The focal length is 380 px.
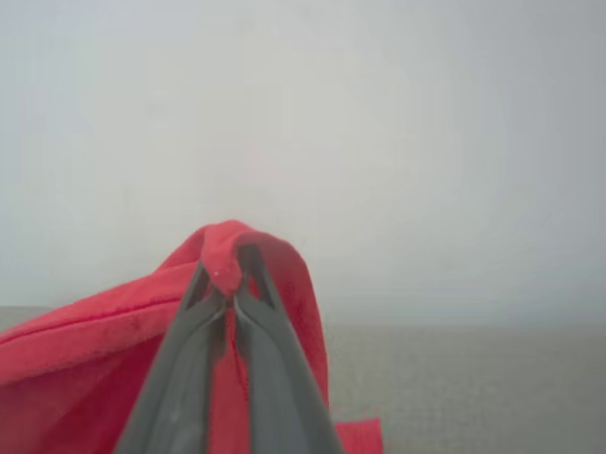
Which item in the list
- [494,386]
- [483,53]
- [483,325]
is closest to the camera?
[494,386]

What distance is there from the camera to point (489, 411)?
0.30 meters

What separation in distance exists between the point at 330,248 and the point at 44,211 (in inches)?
20.14

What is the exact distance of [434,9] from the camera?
1.382 ft

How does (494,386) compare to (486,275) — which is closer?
(494,386)

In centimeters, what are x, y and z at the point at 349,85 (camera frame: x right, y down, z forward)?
(5.3, -16.7, 46.0)

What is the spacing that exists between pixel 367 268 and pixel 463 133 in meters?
0.20

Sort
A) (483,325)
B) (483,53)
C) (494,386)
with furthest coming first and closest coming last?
(483,325) > (483,53) > (494,386)

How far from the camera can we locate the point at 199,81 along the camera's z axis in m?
0.49

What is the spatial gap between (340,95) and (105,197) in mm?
399

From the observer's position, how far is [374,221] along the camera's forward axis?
508mm

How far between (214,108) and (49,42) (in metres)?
0.28

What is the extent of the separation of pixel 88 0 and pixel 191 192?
296 millimetres

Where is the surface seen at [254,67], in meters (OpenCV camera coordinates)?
(-0.061, -0.200, 0.472)

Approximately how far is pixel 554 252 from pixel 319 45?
36.6 centimetres

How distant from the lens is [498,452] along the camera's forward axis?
26.3 cm

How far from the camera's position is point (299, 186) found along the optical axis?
1.681ft

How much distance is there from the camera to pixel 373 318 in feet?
1.81

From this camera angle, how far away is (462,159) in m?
0.46

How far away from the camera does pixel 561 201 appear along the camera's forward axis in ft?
1.50

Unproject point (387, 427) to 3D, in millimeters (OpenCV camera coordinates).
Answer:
(63, 151, 287)

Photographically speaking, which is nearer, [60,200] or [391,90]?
[391,90]

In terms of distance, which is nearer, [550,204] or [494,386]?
[494,386]
